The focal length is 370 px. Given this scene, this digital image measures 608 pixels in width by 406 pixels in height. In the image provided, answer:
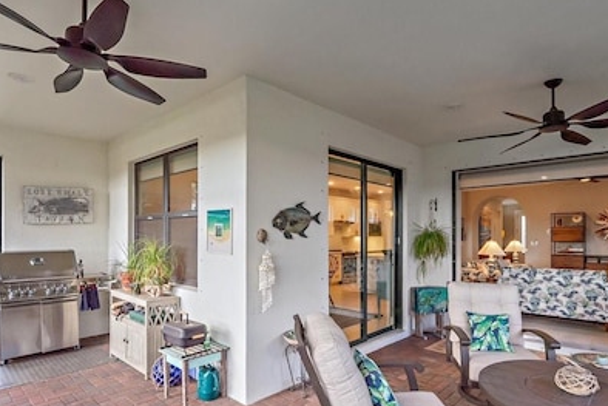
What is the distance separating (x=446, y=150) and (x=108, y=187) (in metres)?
5.33

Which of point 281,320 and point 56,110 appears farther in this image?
point 56,110

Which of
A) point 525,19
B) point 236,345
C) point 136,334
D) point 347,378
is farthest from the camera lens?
point 136,334

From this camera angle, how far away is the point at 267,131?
12.0 ft

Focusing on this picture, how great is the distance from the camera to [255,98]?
356cm

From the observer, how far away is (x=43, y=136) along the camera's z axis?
5452 mm

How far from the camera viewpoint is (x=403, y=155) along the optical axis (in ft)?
18.5

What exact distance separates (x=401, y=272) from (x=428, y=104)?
8.44 ft

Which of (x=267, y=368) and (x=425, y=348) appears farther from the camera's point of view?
(x=425, y=348)

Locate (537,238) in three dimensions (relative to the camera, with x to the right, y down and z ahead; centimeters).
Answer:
(643, 99, 987)

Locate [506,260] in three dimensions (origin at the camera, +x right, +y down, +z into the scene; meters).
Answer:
(4.92, 1.40, 8.69)

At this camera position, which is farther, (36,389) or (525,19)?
(36,389)

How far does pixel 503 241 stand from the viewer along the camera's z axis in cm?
1047

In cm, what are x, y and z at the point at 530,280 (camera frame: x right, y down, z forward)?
(378, 130, 596)

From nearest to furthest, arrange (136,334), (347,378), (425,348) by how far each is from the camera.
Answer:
(347,378)
(136,334)
(425,348)

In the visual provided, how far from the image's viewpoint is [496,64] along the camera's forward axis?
10.4 ft

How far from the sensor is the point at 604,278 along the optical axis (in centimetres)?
530

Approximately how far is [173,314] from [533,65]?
4.29m

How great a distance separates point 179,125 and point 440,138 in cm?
365

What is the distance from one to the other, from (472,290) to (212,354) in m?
2.69

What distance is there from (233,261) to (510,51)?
295cm

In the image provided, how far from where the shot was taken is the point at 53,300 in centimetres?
483

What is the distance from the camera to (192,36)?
285 cm
